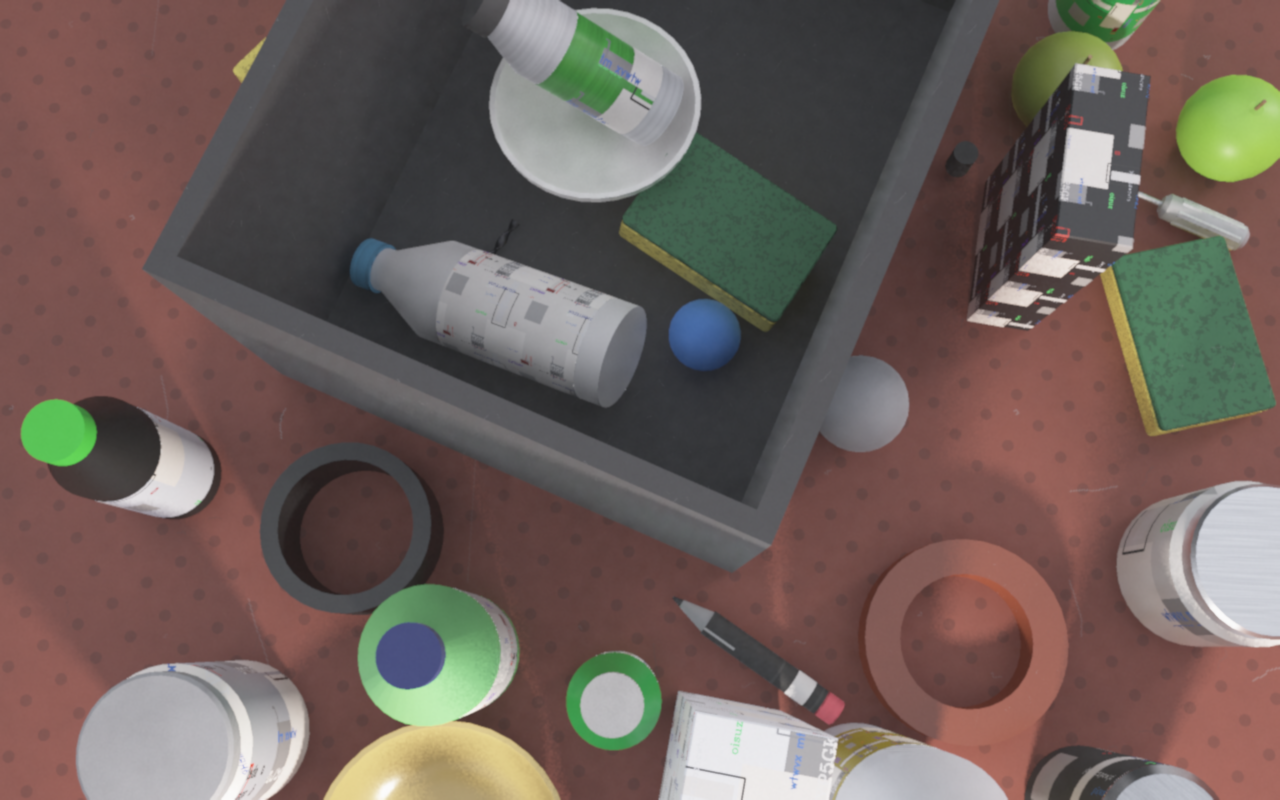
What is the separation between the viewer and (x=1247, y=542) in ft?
2.118

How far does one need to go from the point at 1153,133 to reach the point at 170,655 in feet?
2.252

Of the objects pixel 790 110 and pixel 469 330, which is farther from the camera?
pixel 790 110

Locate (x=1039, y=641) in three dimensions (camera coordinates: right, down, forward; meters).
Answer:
(0.228, 0.138, 0.710)

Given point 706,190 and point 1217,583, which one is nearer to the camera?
point 1217,583

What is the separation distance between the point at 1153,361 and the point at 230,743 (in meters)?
0.554

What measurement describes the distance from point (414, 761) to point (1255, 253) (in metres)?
0.598

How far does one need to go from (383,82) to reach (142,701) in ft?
1.146

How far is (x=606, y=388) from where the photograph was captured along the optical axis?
692mm

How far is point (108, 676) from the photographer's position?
2.390ft

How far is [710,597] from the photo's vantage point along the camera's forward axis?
73.8 centimetres

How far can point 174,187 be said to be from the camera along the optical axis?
2.578 feet

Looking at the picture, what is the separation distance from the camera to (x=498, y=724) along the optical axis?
2.375 feet

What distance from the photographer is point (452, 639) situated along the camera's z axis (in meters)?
0.589

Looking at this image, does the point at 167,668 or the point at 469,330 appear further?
the point at 469,330

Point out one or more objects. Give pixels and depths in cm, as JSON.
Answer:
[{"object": "cap", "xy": [961, 159], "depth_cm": 76.7}, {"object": "ball", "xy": [866, 406], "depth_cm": 70.3}]

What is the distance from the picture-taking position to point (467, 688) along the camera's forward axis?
599 mm

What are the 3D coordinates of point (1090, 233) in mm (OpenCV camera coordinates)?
(220, -81, 607)
